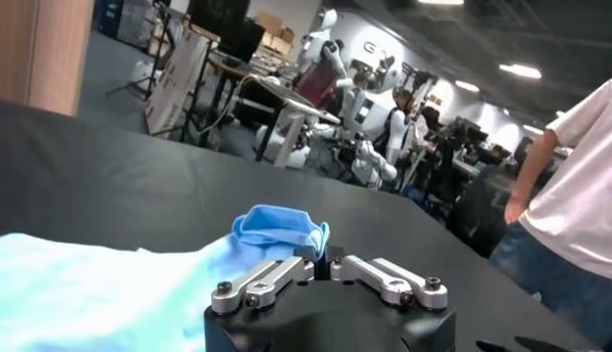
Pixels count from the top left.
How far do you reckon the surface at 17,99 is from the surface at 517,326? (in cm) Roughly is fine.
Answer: about 209 cm
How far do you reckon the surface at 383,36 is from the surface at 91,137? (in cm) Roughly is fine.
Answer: about 590 cm
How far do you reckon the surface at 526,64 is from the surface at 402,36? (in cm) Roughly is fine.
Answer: about 209 cm
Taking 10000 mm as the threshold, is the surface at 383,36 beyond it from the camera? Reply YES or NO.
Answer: NO
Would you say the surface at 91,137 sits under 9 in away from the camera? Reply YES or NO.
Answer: NO
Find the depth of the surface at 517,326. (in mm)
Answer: about 520 mm
